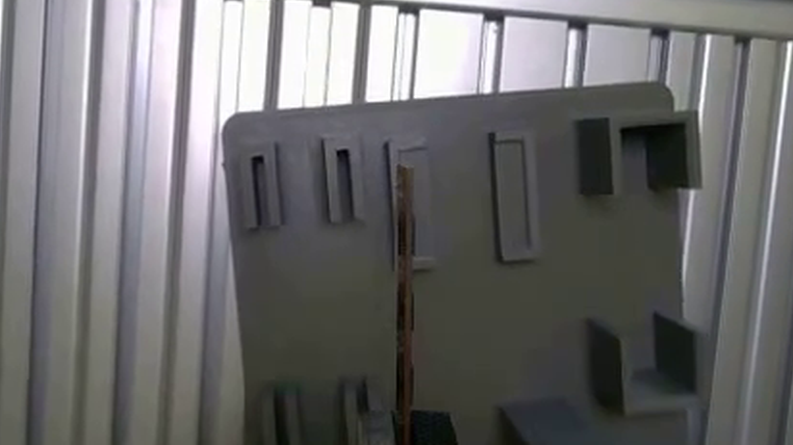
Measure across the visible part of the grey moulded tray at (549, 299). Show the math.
True size ≈ 20.4 cm
Edge pixels: (242, 322), (680, 296)
Size in the image = √((680 − 242)² + (322 − 296)²) = 439 px
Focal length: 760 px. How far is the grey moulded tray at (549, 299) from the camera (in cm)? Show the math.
Distance = focal length × true size ÷ size in the image = 760 × 20.4 ÷ 439 = 35.3 cm
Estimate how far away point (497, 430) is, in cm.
35.4
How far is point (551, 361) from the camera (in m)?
0.352
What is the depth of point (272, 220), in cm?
33.1
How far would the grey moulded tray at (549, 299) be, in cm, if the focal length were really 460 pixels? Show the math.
Distance = focal length × true size ÷ size in the image = 460 × 20.4 ÷ 439 = 21.4 cm
